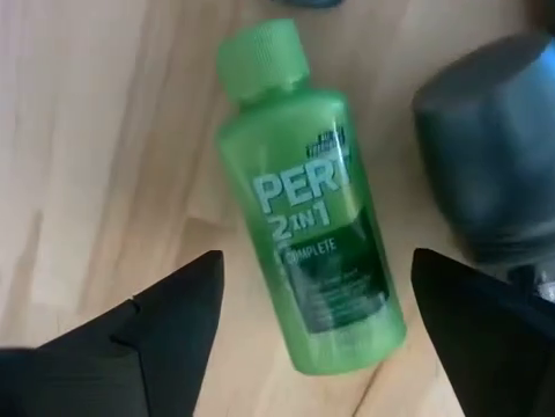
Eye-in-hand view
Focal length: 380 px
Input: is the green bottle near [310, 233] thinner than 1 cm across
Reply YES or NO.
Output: NO
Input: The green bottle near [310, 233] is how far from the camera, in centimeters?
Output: 9.1 cm
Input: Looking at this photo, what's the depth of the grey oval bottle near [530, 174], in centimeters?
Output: 8.4 cm
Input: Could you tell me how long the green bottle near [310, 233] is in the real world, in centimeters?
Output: 8.9 cm
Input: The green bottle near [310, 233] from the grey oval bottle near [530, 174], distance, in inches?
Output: 2.0 in
